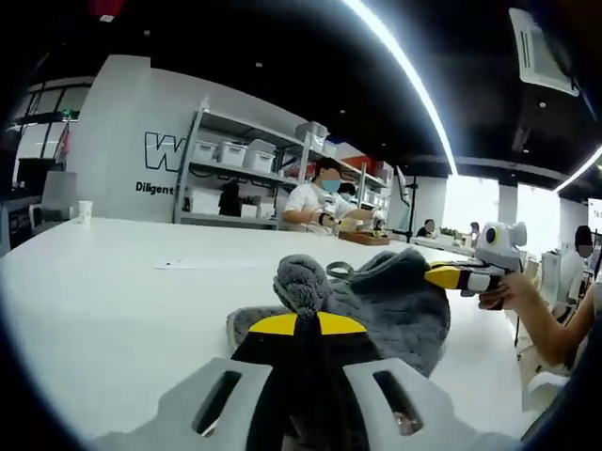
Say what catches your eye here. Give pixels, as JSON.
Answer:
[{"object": "bench", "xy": [113, 301]}]

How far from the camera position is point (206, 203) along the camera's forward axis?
84.65 inches

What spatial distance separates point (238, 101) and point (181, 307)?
10.456 ft

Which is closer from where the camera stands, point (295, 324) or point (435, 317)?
point (295, 324)

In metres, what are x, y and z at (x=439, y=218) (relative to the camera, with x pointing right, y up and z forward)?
(3.813, 0.171, 4.737)

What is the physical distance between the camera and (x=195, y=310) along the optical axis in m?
0.224

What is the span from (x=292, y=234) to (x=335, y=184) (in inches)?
29.88

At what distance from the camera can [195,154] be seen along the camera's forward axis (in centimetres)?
189.2

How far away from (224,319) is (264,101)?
346.3cm

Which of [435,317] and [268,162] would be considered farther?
[268,162]

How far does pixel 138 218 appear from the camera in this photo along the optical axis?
6.166 feet

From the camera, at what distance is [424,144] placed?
3845 millimetres

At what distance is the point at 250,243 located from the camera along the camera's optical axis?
0.725m

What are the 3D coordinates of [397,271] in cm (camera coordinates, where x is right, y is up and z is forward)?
(10.5, -5.3, 20.5)

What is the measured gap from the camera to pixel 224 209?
242.6cm

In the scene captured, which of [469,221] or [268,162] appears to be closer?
[268,162]

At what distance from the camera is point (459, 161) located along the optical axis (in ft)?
12.868

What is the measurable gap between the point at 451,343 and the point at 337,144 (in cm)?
463.5
